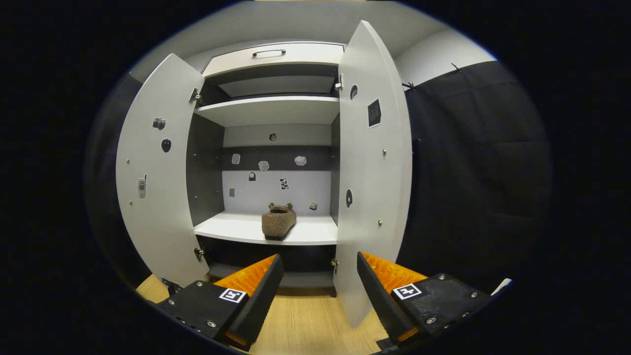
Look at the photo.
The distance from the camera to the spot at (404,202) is 16.1 centimetres.
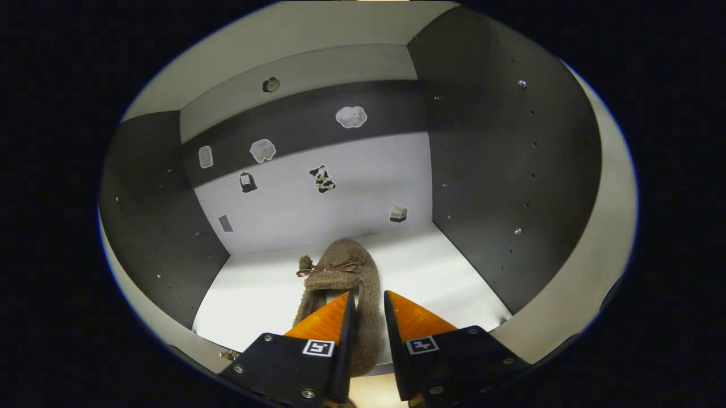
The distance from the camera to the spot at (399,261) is 30.4 centimetres.
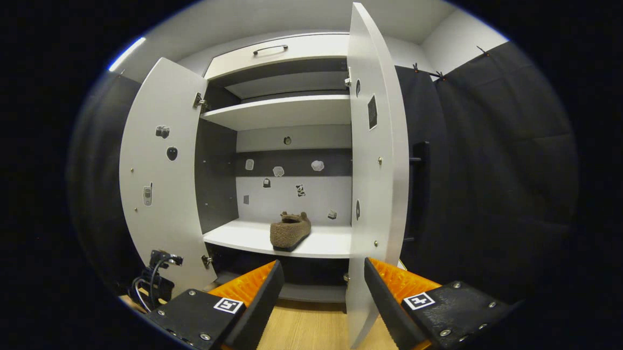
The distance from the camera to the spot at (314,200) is 71.6 centimetres.
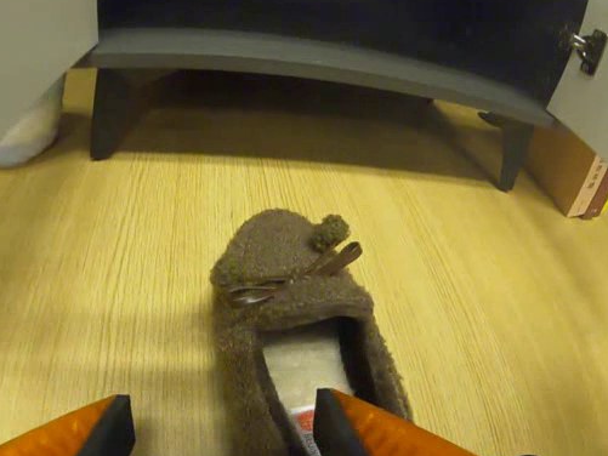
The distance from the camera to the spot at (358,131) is 46.5 centimetres.
